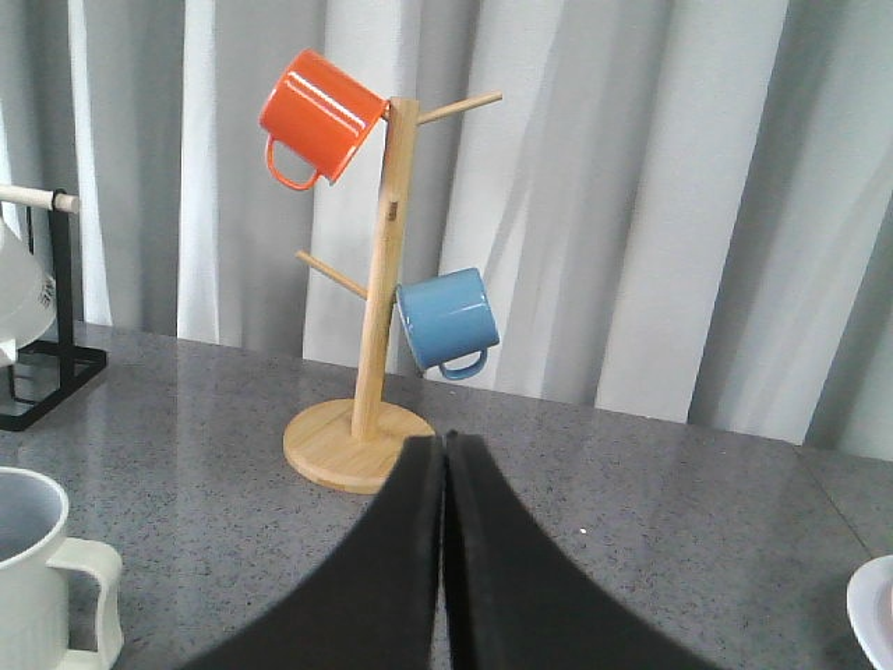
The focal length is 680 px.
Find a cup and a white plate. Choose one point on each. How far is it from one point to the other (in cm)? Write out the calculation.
Cup: pixel (448, 321), depth ≈ 51.8 cm
White plate: pixel (869, 592), depth ≈ 45.1 cm
Gap in the image plane ≈ 32.8 cm
Depth gap = 51.8 - 45.1 = 6.7 cm
Total distance = √(gap in the image plane² + depth gap²) = √(32.8² + 6.7²) = 33.5 cm
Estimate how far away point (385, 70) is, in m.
0.601
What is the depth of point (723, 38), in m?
0.576
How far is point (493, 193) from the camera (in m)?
0.640
